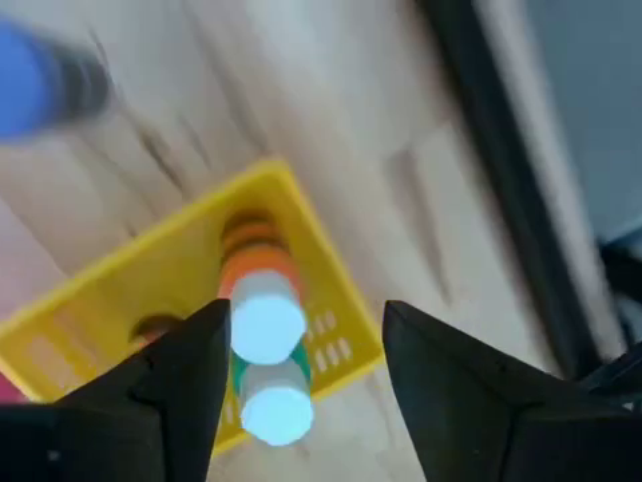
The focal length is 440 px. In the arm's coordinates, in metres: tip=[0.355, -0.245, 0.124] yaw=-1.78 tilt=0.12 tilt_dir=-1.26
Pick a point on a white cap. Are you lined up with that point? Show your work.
White cap: at (269, 316)
Spot straight below the gripper: (271, 226)
Offset right in the picture ~ -0.007 m
Offset up in the picture ~ -0.015 m
Picture right, in the arm's axes = (cos(yaw), sin(yaw)) = (cos(-1.78), sin(-1.78)) = (-0.208, -0.978)
Picture up, in the arm's axes = (-sin(yaw), cos(yaw)) = (0.978, -0.208)
Move = offset right * picture right + offset up * picture up = -0.007 * (-0.208, -0.978) + (-0.015) * (0.978, -0.208) = (-0.013, 0.010) m
Target = tip + move = (0.355, -0.245) + (-0.013, 0.010) = (0.342, -0.235) m
Length of the move = sqrt((-0.013)**2 + 0.010**2) = 0.016 m
Lined up (within 0.02 m)? 0.016 < 0.02, so yes
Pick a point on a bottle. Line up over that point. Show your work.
Bottle: at (260, 276)
Spot straight below the gripper: (271, 226)
Offset right in the picture ~ -0.009 m
Offset up in the picture ~ -0.007 m
Picture right, in the arm's axes = (cos(yaw), sin(yaw)) = (cos(-1.78), sin(-1.78)) = (-0.208, -0.978)
Picture up, in the arm's axes = (-sin(yaw), cos(yaw)) = (0.978, -0.208)
Move = offset right * picture right + offset up * picture up = -0.009 * (-0.208, -0.978) + (-0.007) * (0.978, -0.208) = (-0.005, 0.010) m
Target = tip + move = (0.355, -0.245) + (-0.005, 0.010) = (0.350, -0.235) m
Length of the move = sqrt((-0.005)**2 + 0.010**2) = 0.011 m
Lined up before the move (within 0.02 m)? 0.011 < 0.02, so yes
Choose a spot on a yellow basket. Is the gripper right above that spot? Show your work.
Yellow basket: at (63, 340)
Spot straight below the gripper: (271, 226)
Offset right in the picture ~ -0.104 m
Offset up in the picture ~ -0.064 m
Picture right, in the arm's axes = (cos(yaw), sin(yaw)) = (cos(-1.78), sin(-1.78)) = (-0.208, -0.978)
Picture up, in the arm's axes = (-sin(yaw), cos(yaw)) = (0.978, -0.208)
Move = offset right * picture right + offset up * picture up = -0.104 * (-0.208, -0.978) + (-0.064) * (0.978, -0.208) = (-0.041, 0.115) m
Target = tip + move = (0.355, -0.245) + (-0.041, 0.115) = (0.314, -0.130) m
Length of the move = sqrt((-0.041)**2 + 0.115**2) = 0.122 m
Lined up (within 0.02 m)? 0.122 >= 0.02, so no
